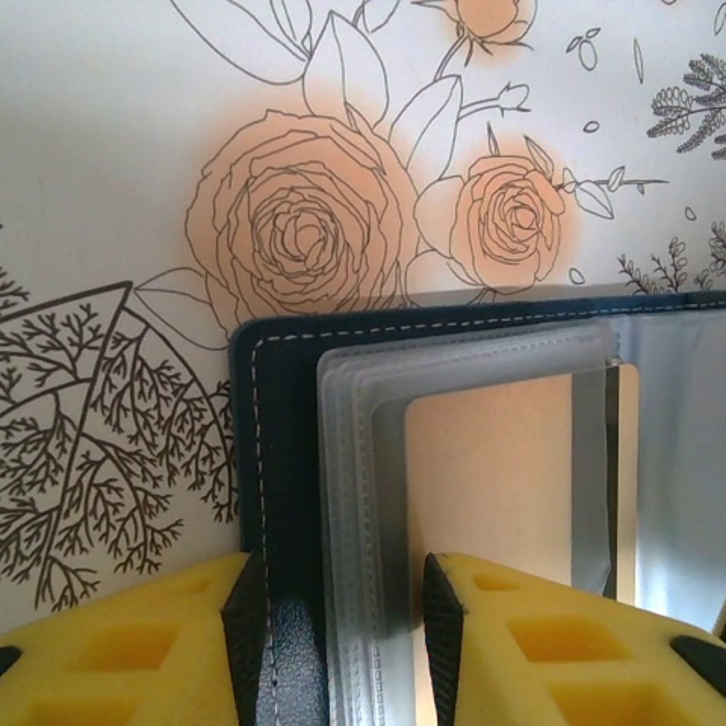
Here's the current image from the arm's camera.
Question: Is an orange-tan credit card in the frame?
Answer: Yes.

